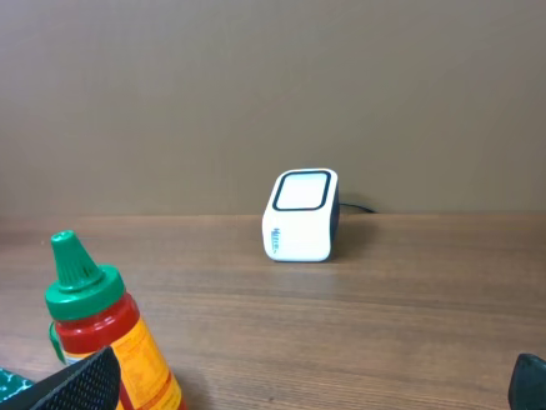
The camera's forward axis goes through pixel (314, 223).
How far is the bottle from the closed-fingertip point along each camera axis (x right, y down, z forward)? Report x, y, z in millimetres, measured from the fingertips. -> (-118, 18, 125)
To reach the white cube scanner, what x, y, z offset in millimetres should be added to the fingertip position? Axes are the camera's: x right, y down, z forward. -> (-18, -43, 416)
